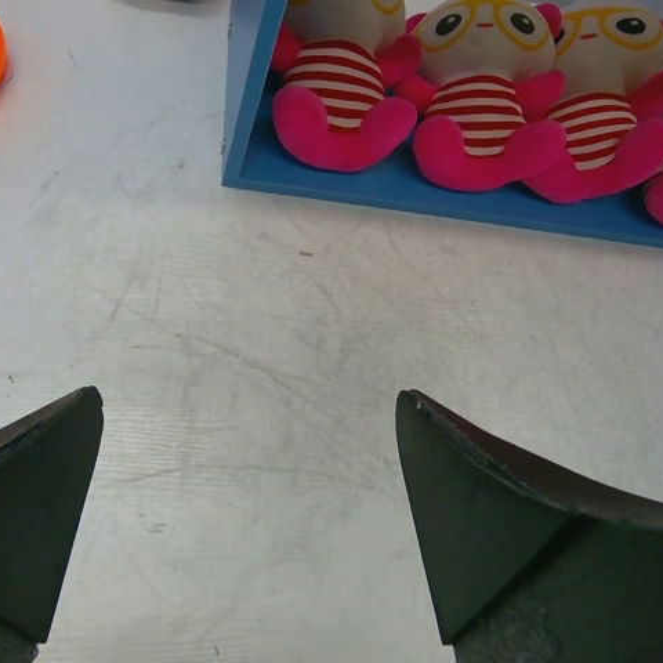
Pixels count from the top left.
(1) Should the TCP slide left or right to align with the plush toy at x=341, y=51?
Solution: I'd say right.
(2) From fingertips to the doll at x=485, y=79, what's the distance?
Solution: Estimated at 15.6 in.
(3) By how much should the gripper move forward to bring its tips level with the plush toy at x=341, y=51?
Solution: I'd say 13.4 in.
